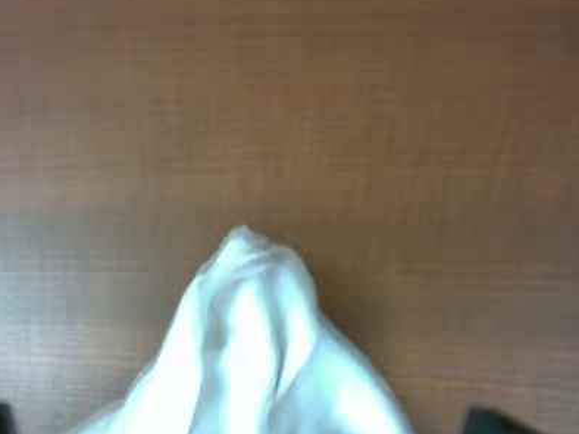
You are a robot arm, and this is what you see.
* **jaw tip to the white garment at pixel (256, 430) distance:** 58 millimeters
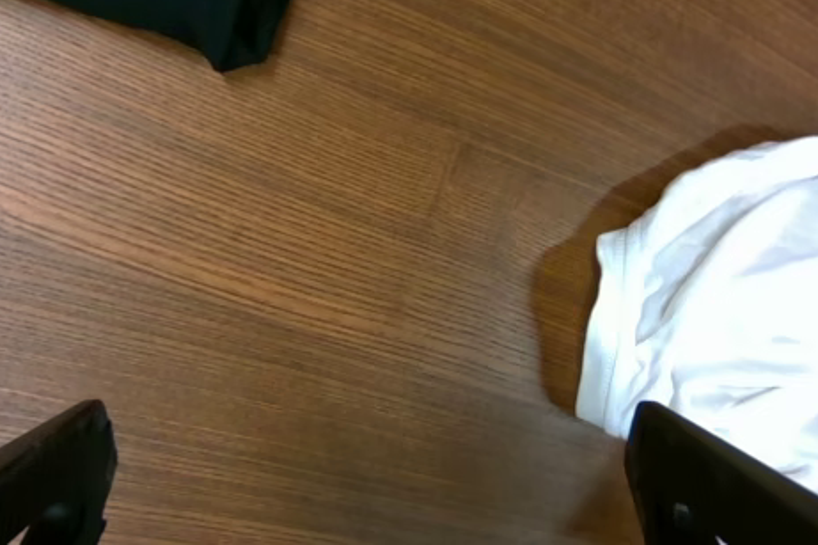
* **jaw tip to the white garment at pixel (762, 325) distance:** 253 millimeters
